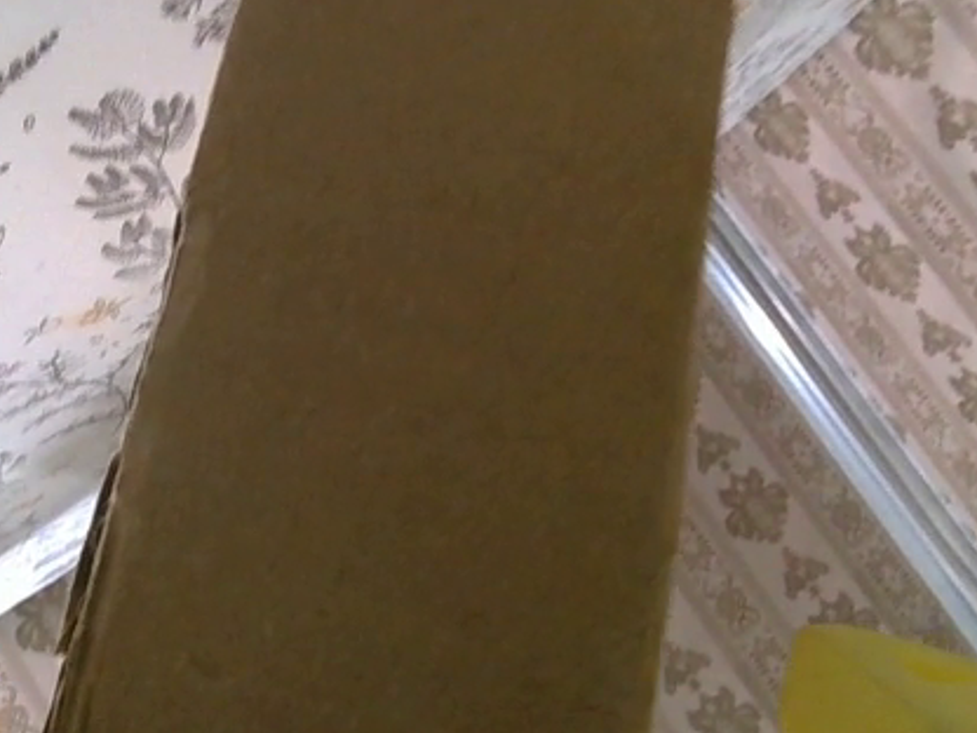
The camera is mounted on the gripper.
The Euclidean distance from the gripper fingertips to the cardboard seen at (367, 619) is 1.6 cm.
